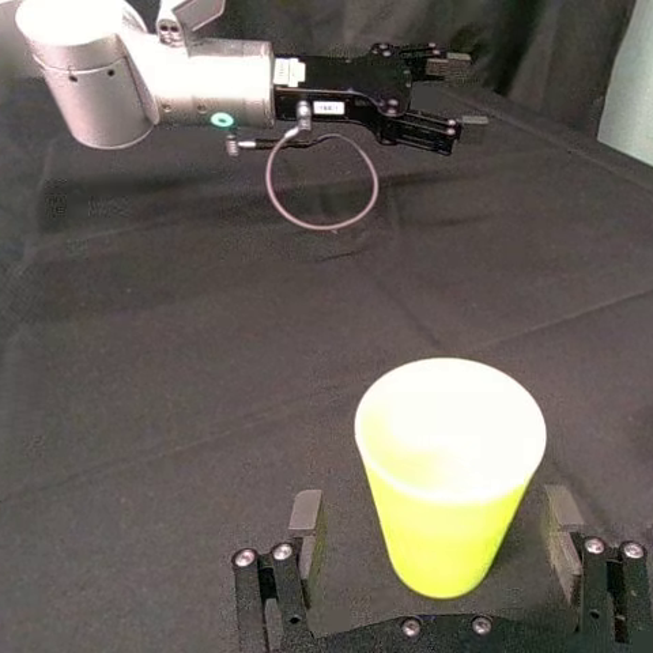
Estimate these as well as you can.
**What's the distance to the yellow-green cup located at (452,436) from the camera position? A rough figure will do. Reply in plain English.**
It's about 0.21 m away.

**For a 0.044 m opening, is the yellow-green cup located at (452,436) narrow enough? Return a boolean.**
False

